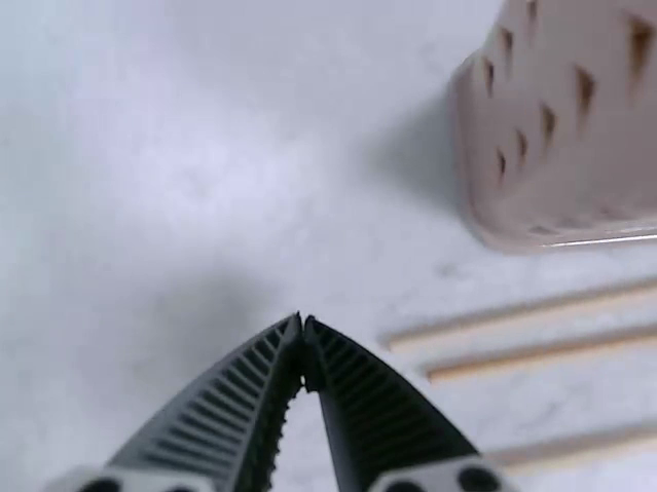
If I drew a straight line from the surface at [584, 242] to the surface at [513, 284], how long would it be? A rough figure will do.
About 1 inch.
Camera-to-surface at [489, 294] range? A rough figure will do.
About 6 inches.
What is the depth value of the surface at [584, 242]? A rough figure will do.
About 6 inches.
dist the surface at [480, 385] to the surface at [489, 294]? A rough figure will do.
About 1 inch.
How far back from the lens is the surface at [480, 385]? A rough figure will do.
About 6 inches.
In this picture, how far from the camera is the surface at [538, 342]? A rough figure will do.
About 6 inches.
